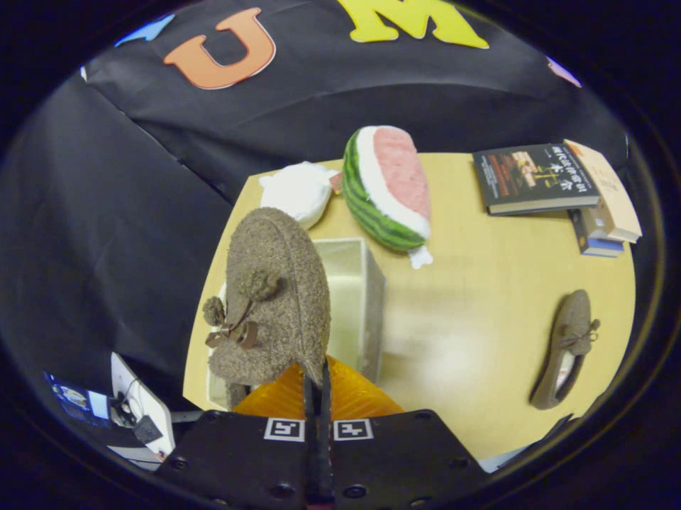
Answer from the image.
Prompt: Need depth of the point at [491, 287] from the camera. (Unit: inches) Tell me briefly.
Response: Measured from the camera, the point at [491, 287] is 12.7 in away.

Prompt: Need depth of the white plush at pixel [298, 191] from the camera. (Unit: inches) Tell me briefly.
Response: Measured from the camera, the white plush at pixel [298, 191] is 17.0 in away.

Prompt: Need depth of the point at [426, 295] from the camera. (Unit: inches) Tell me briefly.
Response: Measured from the camera, the point at [426, 295] is 14.1 in away.

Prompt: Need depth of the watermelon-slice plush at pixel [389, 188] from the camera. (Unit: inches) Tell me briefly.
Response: Measured from the camera, the watermelon-slice plush at pixel [389, 188] is 13.0 in away.

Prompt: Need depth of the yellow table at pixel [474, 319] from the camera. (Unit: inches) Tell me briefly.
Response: Measured from the camera, the yellow table at pixel [474, 319] is 12.2 in away.

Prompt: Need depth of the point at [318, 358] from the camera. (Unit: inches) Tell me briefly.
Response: Measured from the camera, the point at [318, 358] is 4.5 in away.

